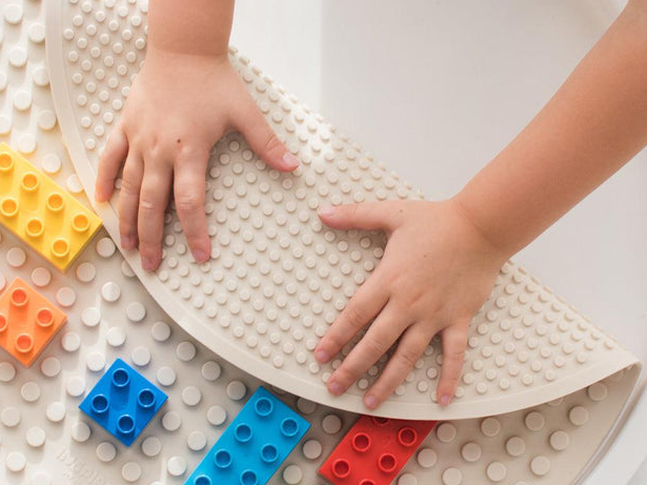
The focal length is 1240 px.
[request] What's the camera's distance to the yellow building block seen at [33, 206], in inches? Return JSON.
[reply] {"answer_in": 24.4}
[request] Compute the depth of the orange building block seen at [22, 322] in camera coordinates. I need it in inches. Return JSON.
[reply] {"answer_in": 24.2}
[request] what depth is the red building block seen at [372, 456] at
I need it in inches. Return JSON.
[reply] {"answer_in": 24.1}
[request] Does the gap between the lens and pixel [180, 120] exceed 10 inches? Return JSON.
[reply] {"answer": true}
